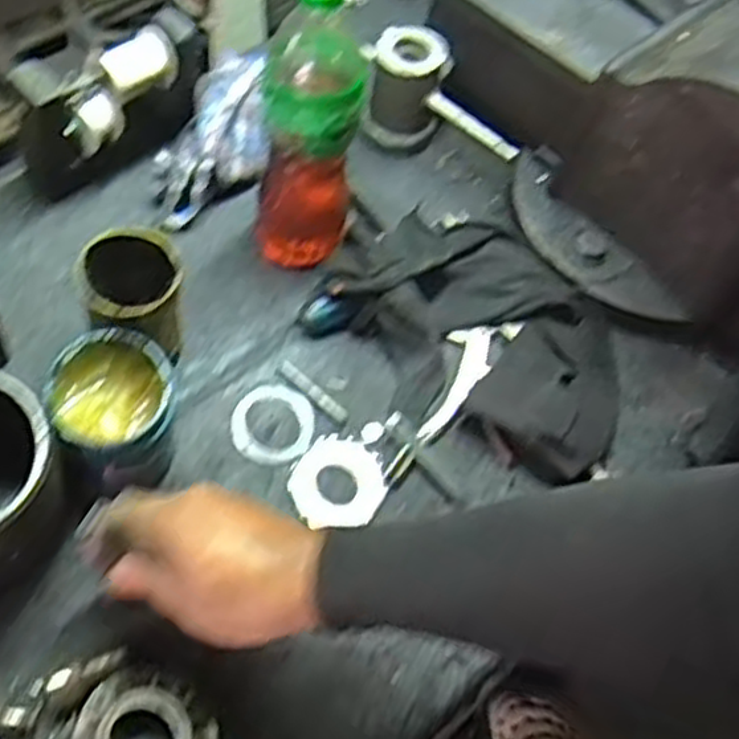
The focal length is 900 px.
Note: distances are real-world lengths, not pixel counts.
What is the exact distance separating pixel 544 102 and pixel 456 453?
0.32 metres

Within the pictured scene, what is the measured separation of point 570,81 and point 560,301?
185 millimetres

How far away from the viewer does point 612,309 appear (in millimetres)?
787

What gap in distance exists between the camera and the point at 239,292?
0.76 metres

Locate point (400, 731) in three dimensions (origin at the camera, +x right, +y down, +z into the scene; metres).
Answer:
(0.017, 0.240, 0.646)

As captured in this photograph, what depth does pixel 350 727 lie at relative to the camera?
64.7 cm

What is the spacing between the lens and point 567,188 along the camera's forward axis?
82.5 centimetres

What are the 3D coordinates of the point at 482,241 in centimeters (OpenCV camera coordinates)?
(9.4, -11.0, 77.2)

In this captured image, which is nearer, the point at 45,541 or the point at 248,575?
the point at 248,575

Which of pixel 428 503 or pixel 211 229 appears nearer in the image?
pixel 428 503

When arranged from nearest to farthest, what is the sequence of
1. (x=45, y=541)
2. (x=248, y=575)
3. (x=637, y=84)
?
(x=248, y=575) → (x=45, y=541) → (x=637, y=84)

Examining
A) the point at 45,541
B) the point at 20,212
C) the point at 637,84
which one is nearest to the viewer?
the point at 45,541

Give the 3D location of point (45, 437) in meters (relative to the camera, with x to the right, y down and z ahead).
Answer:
(-0.201, 0.042, 0.543)

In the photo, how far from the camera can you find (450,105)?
0.82 meters

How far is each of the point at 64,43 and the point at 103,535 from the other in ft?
2.37

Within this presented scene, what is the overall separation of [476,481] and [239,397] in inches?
7.66

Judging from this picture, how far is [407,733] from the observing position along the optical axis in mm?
646

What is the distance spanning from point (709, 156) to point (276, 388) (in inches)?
14.43

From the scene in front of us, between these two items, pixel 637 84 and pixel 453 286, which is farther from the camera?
pixel 453 286

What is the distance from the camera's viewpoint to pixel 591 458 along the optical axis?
71.2 cm

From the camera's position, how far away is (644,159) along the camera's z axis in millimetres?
733

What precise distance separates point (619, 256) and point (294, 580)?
1.461ft

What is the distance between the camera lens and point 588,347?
781mm
